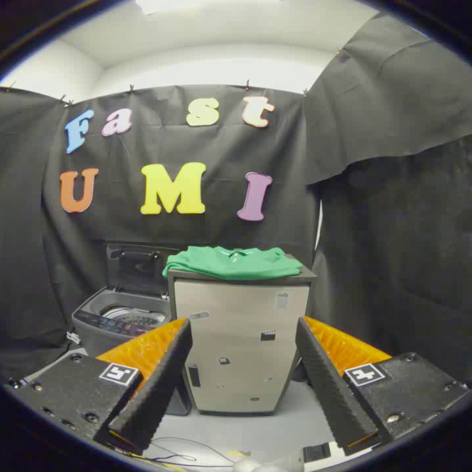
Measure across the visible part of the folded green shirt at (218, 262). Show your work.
Real size ≈ 37.9 cm
Edges: (166, 262), (303, 264)
Apparent size = √((303 - 166)² + (264 - 262)²) = 137 px
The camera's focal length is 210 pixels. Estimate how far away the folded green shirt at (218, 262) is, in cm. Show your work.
Distance from the camera = focal length × real size / apparent size = 210 × 37.9 / 137 = 58.1 cm
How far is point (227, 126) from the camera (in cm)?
107.5
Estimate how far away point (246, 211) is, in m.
1.146
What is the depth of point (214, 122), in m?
1.062
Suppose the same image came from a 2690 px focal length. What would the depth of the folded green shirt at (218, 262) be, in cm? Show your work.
Distance from the camera = focal length × real size / apparent size = 2690 × 37.9 / 137 = 744.2 cm
